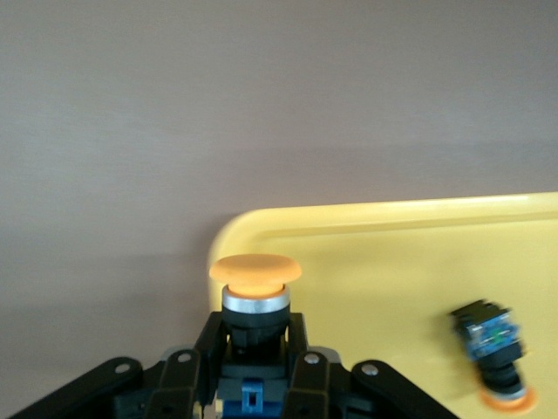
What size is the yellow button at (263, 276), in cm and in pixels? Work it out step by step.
True size ~ 3.8 cm
Edge pixels: (210, 276), (299, 276)
Size in the image = 299 - 210 = 89 px
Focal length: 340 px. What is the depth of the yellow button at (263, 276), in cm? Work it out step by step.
Depth = focal length * true size / size in the image = 340 * 3.8 / 89 = 14.5 cm
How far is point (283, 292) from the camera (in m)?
0.145
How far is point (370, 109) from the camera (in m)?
0.254
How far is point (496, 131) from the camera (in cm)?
26.7
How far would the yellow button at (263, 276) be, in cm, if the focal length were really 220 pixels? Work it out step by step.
Depth = focal length * true size / size in the image = 220 * 3.8 / 89 = 9.4 cm
